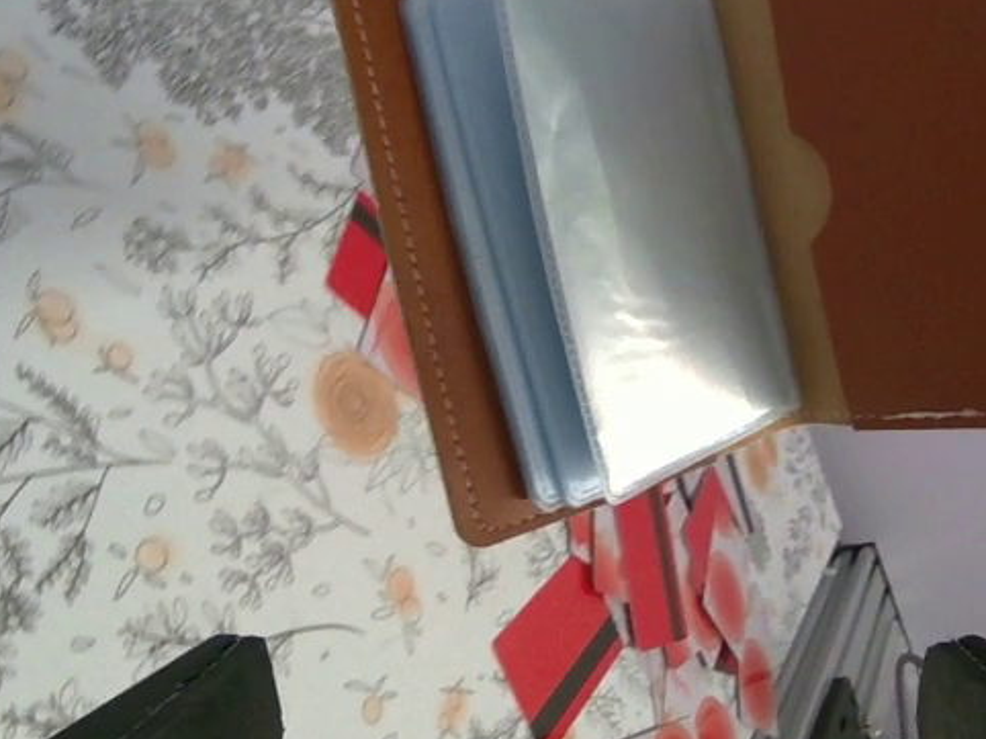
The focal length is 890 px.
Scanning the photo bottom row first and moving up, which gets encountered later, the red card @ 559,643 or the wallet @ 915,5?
The wallet
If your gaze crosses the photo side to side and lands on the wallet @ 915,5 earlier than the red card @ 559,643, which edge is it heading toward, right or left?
Left
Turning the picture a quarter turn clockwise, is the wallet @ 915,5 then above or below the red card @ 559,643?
Below
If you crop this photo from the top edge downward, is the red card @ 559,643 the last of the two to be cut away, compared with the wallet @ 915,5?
Yes
